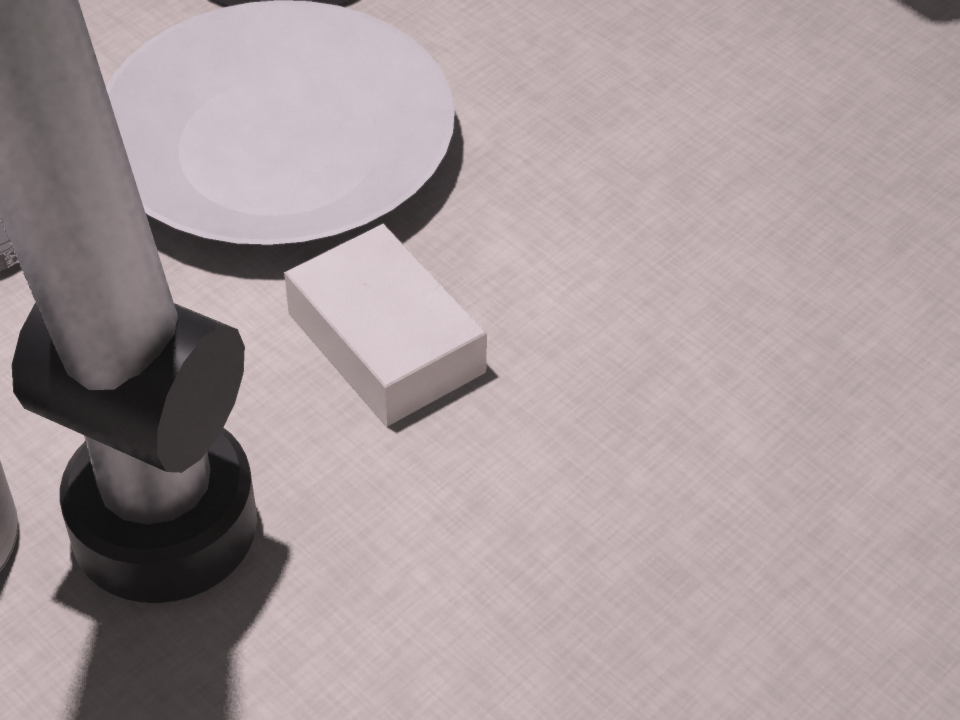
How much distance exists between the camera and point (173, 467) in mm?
620

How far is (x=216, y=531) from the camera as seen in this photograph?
0.668m

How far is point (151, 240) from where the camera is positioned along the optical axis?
573 mm

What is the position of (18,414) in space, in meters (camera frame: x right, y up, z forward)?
(-0.194, -0.023, 0.744)

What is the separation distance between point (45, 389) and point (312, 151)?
10.37 inches

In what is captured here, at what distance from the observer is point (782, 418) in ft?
2.453

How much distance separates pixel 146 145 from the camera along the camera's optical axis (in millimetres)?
834

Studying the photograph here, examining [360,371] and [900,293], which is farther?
[900,293]

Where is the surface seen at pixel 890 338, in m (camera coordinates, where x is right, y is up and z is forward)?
(0.180, 0.009, 0.777)

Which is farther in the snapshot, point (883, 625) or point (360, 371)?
point (360, 371)

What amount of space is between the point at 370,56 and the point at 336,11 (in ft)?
0.101

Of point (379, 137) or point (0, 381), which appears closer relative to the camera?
point (0, 381)

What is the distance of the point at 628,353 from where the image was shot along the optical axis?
77.0 cm

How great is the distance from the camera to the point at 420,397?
2.435ft

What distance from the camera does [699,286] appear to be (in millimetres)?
795

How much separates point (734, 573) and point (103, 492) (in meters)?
0.246

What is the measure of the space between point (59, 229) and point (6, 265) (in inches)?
10.69

